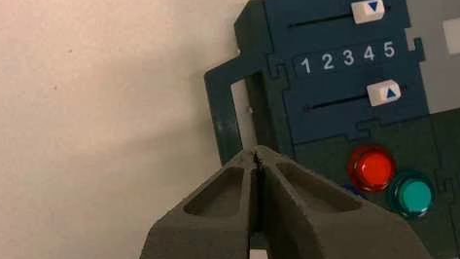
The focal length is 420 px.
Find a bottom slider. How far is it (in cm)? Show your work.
Position in the image: (384, 93)
Edges: (369, 96), (400, 88)
Size in the image = √((400 - 369)² + (96 - 88)²) = 32 px
Real size ≈ 2.0 cm
Distance = focal length × real size / size in the image = 420 × 2.0 / 32 = 26.2 cm
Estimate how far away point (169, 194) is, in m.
0.35
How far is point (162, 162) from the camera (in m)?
0.35
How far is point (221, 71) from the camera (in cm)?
27.5
